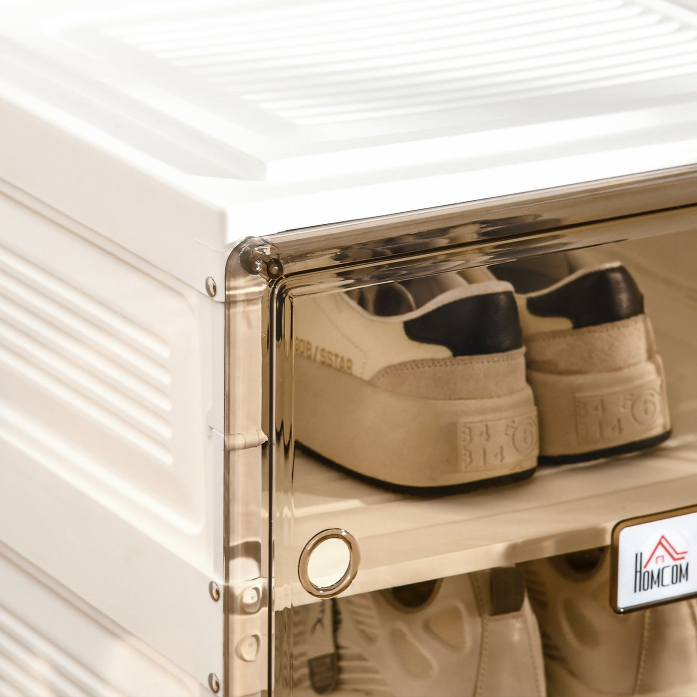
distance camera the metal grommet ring Around 88.5 centimetres
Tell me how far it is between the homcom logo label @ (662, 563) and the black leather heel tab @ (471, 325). Around 17.8 centimetres
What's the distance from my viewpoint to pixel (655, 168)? Around 90.9 centimetres
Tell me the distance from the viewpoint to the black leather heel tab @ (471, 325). Around 88.4 centimetres
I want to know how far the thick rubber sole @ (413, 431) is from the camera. Around 88.6 centimetres
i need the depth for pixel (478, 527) Around 90.6 centimetres
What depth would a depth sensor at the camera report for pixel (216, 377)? Around 85.2 centimetres
